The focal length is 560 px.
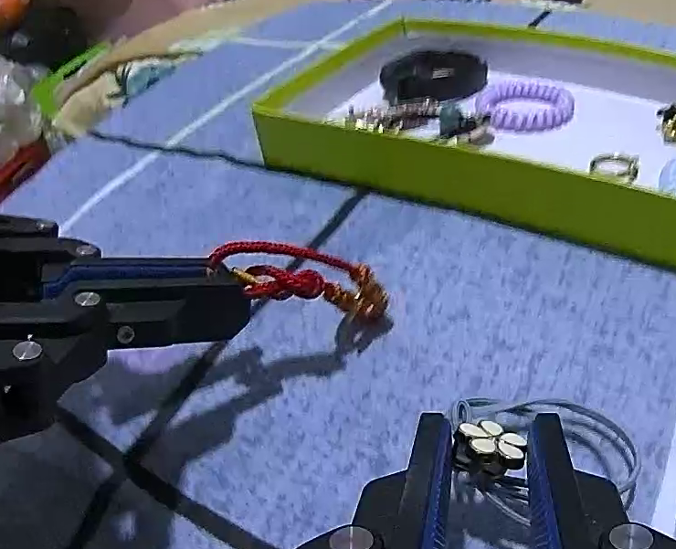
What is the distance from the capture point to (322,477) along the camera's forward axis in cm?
15.7

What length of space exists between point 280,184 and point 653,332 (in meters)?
0.187

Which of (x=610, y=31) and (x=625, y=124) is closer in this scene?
(x=625, y=124)

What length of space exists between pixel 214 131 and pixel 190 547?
26.0 centimetres

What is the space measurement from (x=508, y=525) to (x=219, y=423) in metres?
0.096

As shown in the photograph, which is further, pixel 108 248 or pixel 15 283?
pixel 108 248

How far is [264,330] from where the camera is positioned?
20.5 cm

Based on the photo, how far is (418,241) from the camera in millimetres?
223

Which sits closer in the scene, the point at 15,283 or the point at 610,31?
the point at 15,283

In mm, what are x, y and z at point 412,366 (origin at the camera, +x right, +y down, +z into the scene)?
(24, 30, 181)

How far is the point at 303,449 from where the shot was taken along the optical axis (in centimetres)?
16.6

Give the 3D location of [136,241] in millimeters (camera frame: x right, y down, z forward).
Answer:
(-102, -16, 271)

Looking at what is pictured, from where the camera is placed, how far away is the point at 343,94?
33.6 centimetres

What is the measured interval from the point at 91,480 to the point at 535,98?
0.288 meters

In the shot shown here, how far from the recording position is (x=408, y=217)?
0.236m

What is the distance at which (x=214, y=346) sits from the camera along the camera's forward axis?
8.02 inches

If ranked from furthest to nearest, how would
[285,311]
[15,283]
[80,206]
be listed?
[80,206] → [285,311] → [15,283]

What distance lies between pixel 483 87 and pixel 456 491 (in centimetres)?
25.4

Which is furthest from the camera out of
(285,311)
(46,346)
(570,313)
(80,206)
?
(80,206)

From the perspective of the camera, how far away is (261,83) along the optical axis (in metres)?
0.392

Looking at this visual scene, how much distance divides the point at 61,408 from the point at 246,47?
0.362 meters

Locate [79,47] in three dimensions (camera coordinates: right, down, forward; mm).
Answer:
(-612, -498, 1107)

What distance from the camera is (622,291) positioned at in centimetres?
18.3
